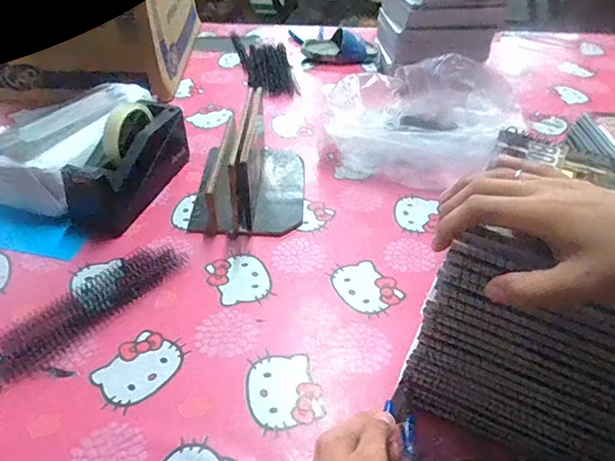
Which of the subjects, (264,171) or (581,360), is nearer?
(581,360)

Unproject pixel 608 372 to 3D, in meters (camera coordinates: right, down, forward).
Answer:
(0.208, 0.098, 0.317)

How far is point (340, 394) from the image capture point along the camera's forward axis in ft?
1.523

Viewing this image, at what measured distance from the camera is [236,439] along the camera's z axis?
43.0 cm

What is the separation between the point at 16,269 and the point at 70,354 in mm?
165

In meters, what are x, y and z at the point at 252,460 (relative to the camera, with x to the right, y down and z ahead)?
(-0.050, 0.209, 0.416)

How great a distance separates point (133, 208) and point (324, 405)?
15.27 inches

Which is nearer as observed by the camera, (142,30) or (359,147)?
(359,147)

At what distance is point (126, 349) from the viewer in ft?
1.630

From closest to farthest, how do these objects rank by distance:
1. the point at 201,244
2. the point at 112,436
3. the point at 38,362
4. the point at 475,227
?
the point at 475,227
the point at 112,436
the point at 38,362
the point at 201,244

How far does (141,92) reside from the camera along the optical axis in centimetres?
76.1

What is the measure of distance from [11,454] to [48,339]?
0.398 feet

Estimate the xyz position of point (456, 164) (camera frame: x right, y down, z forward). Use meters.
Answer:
(0.224, -0.100, 0.691)

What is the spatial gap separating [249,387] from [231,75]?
0.729 m

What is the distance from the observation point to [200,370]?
479mm

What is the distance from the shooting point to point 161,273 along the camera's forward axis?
0.578 meters

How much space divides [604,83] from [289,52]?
0.712 meters

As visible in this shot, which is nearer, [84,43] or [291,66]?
[84,43]

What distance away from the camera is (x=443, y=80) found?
780mm

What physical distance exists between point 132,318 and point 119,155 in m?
0.235

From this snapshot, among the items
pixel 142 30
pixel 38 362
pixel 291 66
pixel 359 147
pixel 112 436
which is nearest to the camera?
pixel 112 436

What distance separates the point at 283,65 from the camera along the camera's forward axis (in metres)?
1.026

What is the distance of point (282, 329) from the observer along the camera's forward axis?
52.0 cm
